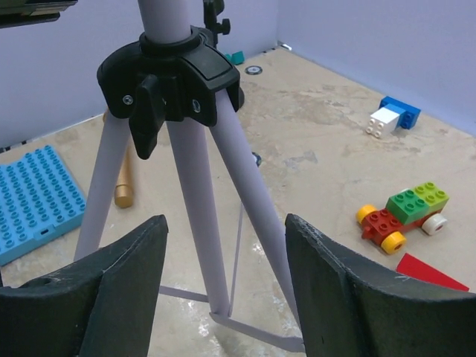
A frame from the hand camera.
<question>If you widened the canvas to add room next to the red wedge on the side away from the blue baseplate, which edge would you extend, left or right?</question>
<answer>right</answer>
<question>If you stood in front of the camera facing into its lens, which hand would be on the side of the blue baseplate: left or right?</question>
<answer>right</answer>
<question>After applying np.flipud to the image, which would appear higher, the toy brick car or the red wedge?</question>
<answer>the red wedge</answer>
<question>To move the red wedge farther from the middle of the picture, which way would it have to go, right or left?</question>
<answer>right</answer>
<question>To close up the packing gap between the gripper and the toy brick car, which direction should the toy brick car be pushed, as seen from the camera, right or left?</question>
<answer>left</answer>
